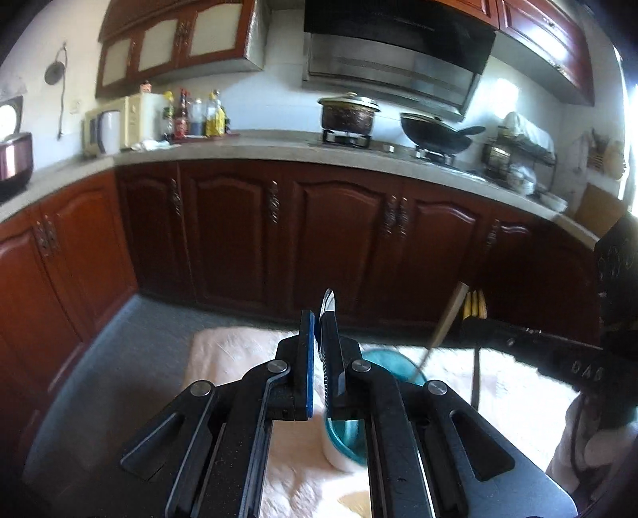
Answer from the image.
Question: Is the wooden stick at [447, 325] in excess of 30 centimetres from the lens?
Answer: no

Question: Would you say the grey counter at [259, 150] or the grey floor strip at [132, 343] is farther from the camera?
Answer: the grey floor strip

Question: Need depth of the surface at [182, 275] from the camera. Give it in cm. A rough figure will do. Don't use digits.
Answer: ninety-nine centimetres

Question: Judge whether the surface at [264, 381] lies more than 2.9 centimetres away from the camera.
Answer: yes

Question: Does the surface at [494, 364] lie beyond 20 centimetres of the camera?
Answer: yes

Question: What depth would a depth sensor at the camera report for the surface at [430, 283], in cm? A rough figure will do. Don't use digits.
Answer: ninety-one centimetres

Question: Need depth of the surface at [353, 190] from the camera. Give it in cm. A rough figure will do. Don't use digits.
Answer: seventy-six centimetres

Question: Tell me the distance from the viewpoint to the surface at [333, 222]. Give it in cm. A rough figure will do. Don't use digits.
Answer: eighty-two centimetres

